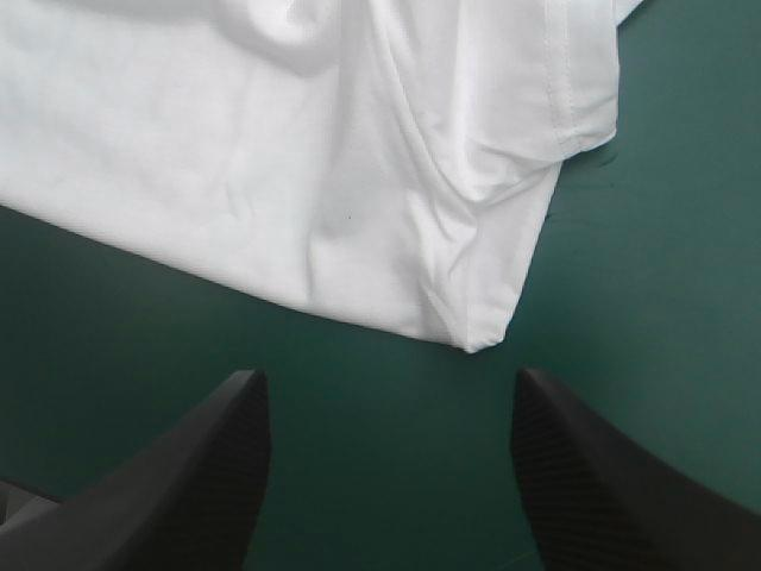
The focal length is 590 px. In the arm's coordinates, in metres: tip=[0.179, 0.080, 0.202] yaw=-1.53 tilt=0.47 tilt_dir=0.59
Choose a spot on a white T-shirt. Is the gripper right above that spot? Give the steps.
White T-shirt: pixel (347, 161)
Where the gripper would land: (455, 350)
Error right in the picture ≈ -0.044 m
Error up in the picture ≈ 0.075 m
Picture right, in the arm's axes = (cos(yaw), sin(yaw)) = (cos(-1.53), sin(-1.53)) = (0.041, -0.999)
Picture up, in the arm's axes = (-sin(yaw), cos(yaw)) = (0.999, 0.041)
Move = error right × picture right + error up × picture up = -0.044 × (0.041, -0.999) + 0.075 × (0.999, 0.041) = (0.073, 0.047) m
New position = tip + move = (0.179, 0.080) + (0.073, 0.047) = (0.252, 0.127) m
Distance to move = √(0.073² + 0.047²) = 0.087 m
Lined up (within 0.02 m)? 0.087 ≥ 0.02, so no
